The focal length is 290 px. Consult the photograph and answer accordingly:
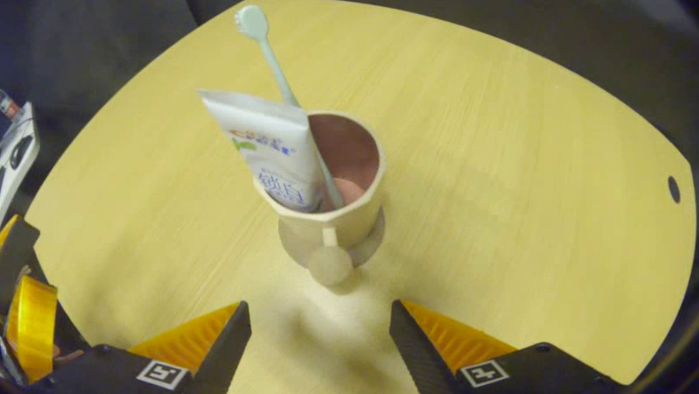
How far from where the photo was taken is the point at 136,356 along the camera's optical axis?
0.063 meters

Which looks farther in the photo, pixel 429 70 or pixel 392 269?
pixel 429 70

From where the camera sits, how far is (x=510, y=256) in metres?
0.230

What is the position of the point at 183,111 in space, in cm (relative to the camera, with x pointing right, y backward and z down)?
(-23.7, -33.7, -13.9)

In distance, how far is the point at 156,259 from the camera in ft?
0.802

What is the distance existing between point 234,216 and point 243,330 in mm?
156

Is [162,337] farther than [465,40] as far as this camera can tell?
No

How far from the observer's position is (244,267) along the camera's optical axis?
0.240 m

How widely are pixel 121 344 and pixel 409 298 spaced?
327 millimetres

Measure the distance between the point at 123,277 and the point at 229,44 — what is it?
1.521 ft

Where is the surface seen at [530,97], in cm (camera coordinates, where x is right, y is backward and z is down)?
(26.1, -31.3, -15.3)

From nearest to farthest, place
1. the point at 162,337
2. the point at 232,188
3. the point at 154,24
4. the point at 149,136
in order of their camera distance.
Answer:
the point at 162,337 → the point at 232,188 → the point at 149,136 → the point at 154,24

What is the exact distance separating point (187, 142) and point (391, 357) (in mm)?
354

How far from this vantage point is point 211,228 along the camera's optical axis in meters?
0.258

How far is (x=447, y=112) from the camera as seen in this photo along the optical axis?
1.002 feet

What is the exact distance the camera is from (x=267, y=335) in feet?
0.694

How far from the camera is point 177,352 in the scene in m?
0.082

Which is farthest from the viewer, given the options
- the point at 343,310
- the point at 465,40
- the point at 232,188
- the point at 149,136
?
the point at 465,40

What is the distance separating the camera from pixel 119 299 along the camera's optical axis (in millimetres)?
223

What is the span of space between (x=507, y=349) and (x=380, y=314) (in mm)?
143

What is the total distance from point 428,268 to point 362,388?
0.440 ft

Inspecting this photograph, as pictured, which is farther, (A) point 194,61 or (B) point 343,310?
(A) point 194,61

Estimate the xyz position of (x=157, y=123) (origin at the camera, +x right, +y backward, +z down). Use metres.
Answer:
(-0.281, -0.332, -0.123)
